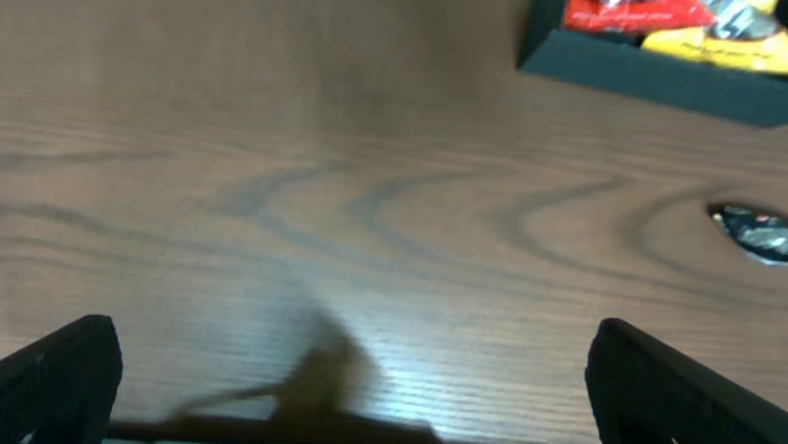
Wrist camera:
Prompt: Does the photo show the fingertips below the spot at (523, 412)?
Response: no

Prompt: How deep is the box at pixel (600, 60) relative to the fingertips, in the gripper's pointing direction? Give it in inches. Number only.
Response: 11

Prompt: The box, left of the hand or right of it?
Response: right

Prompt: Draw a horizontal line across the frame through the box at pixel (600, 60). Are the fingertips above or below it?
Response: below

